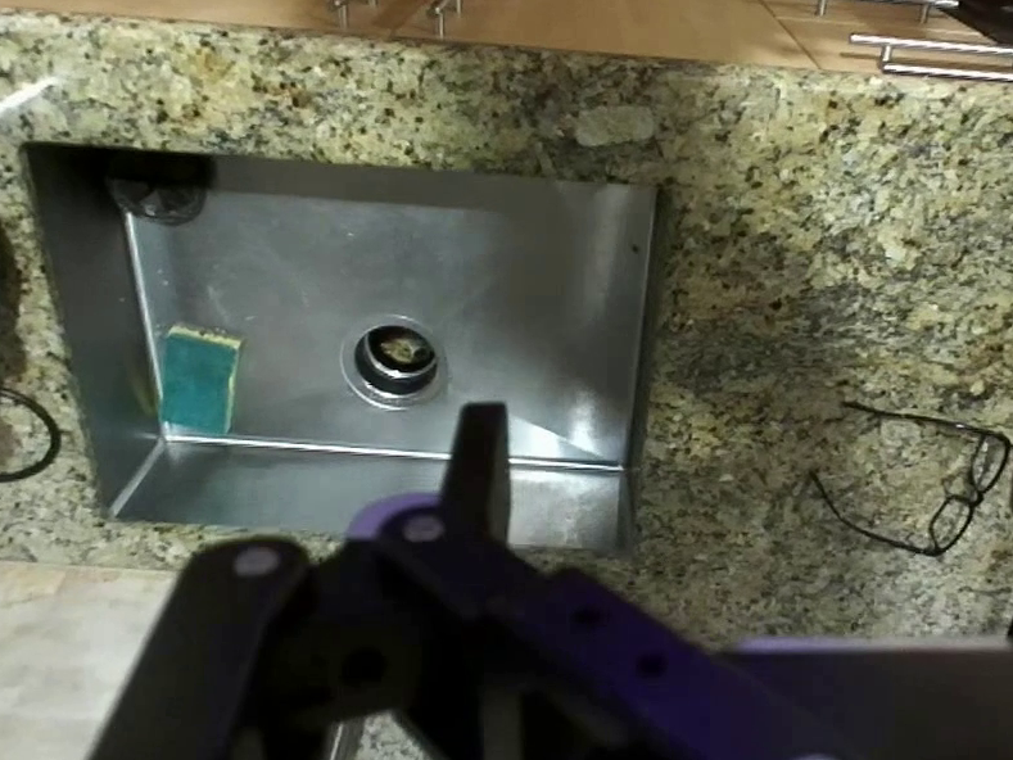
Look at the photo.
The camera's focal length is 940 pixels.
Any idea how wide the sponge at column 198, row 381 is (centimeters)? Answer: Approx. 8 cm
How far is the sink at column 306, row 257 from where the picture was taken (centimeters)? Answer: Approx. 94 cm
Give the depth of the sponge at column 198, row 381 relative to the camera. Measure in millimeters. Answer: Approx. 1006 mm
